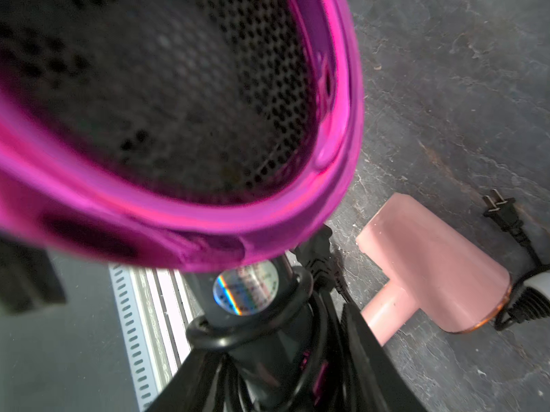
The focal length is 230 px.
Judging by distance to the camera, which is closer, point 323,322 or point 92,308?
point 323,322

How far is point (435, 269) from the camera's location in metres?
0.198

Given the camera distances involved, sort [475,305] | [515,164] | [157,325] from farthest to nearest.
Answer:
[157,325] > [515,164] > [475,305]

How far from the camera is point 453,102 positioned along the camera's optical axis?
0.267 m

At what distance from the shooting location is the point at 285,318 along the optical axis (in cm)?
6.9

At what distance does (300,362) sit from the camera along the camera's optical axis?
0.241ft

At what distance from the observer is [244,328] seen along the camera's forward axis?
0.219 ft

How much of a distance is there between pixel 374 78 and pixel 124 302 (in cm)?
48.7

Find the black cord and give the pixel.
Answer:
(316, 351)

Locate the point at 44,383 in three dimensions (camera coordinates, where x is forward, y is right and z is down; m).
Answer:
(0.413, -0.397, 0.285)

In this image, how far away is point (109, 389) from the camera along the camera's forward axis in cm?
37.3

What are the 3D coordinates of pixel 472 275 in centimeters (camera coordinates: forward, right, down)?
(18.9, 16.3, 5.4)

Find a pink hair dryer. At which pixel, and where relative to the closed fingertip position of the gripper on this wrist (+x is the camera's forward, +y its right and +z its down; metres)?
[433,264], offset (0.102, 0.135, -0.001)

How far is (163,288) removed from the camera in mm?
363

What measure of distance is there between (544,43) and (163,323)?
1.921 feet

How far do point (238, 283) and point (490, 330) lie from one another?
30.7 centimetres

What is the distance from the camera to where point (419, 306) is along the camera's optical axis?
224mm

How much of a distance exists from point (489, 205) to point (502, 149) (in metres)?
0.065
